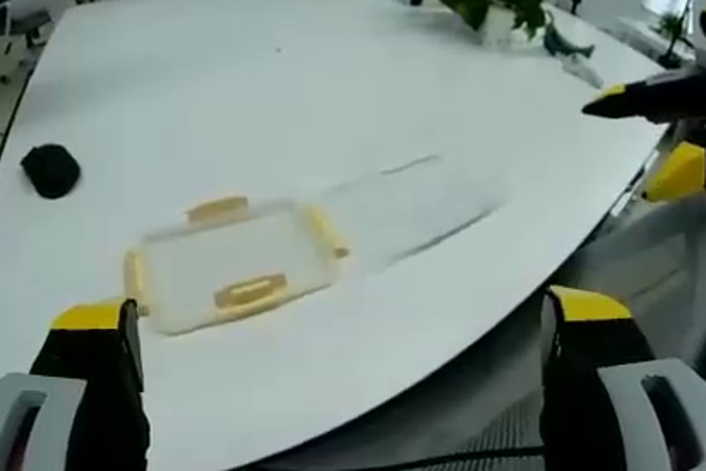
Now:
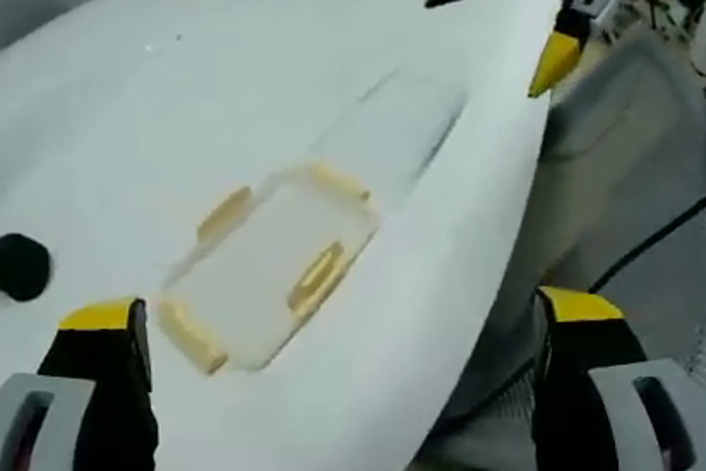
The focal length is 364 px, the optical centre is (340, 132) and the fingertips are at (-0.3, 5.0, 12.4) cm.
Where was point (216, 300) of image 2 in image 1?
[169, 269]
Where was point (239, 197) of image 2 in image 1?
[231, 203]
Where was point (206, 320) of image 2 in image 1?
[153, 278]
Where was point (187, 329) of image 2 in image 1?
[137, 278]
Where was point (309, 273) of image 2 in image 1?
[243, 285]
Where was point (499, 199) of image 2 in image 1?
[463, 313]
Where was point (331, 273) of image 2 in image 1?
[266, 297]
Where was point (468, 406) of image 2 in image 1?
[293, 467]
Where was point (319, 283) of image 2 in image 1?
[251, 299]
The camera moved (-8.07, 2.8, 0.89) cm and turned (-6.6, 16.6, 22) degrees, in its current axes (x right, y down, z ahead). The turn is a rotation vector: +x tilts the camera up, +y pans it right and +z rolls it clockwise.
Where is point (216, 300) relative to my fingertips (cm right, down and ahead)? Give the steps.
In image 1: (169, 269)
Lens distortion: significant, but it mostly cancels in the depth
Without the rotation = (169, 269) rotated by (6.6, -16.6, -22) degrees = (102, 324)
Parallax in x = 102 - 216 = -114 px
Pixels from centre = 102 - 340 = -238 px
Depth = (focal length × move right - pixels from centre × move ahead) / parallax = (364 × (-8.07) - (-238) × 0.89) / (-114) = (-2937.48 - (-211.82)) / (-114) = -2725.66 / (-114) = 23.9 cm
Right of the camera ≈ -9.2 cm
Down from the camera ≈ 12.5 cm
From the fingertips = (right, down, depth) - fingertips = (-9.2, 12.5, 23.9) - (-0.3, 5.0, 12.4) = (-8.9, 7.5, 11.5) cm
If I closed now, would that point be between the fingertips? no
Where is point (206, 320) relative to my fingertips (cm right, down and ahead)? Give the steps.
In image 1: (153, 278)
Lens distortion: significant, but it mostly cancels in the depth
Without the rotation = (153, 278) rotated by (6.6, -16.6, -22) degrees = (88, 342)
Parallax in x = 88 - 206 = -118 px
Pixels from centre = 88 - 340 = -252 px
Depth = (focal length × move right - pixels from centre × move ahead) / parallax = (364 × (-8.07) - (-252) × 0.89) / (-118) = (-2937.48 - (-224.28)) / (-118) = -2713.2 / (-118) = 23.0 cm
Right of the camera ≈ -9.9 cm
Down from the camera ≈ 13.8 cm
From the fingertips = (right, down, depth) - fingertips = (-9.9, 13.8, 23.0) - (-0.3, 5.0, 12.4) = (-9.6, 8.8, 10.6) cm
If I closed now, would that point be between the fingertips? no
